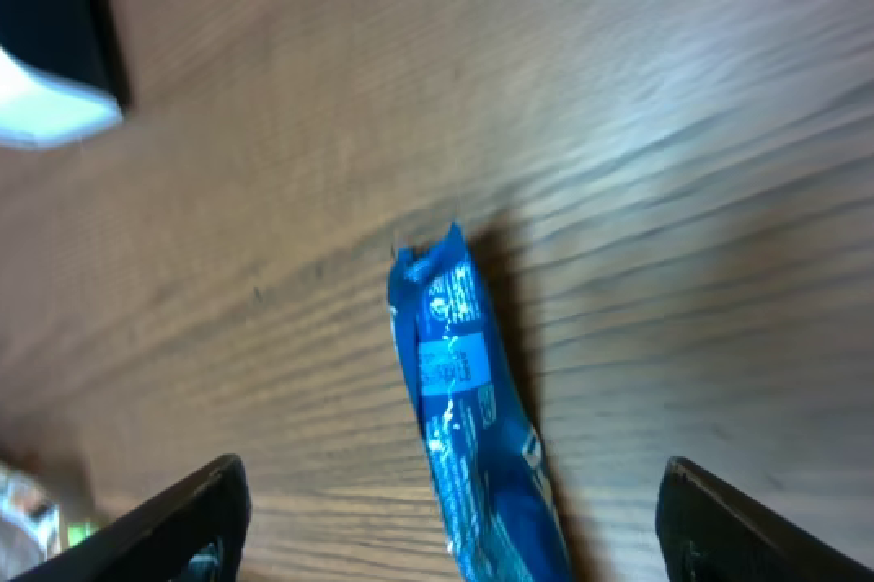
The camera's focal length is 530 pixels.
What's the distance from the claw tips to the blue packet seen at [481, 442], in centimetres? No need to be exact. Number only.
8

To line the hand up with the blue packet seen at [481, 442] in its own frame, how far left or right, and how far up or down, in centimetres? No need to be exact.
right by 1, down by 5

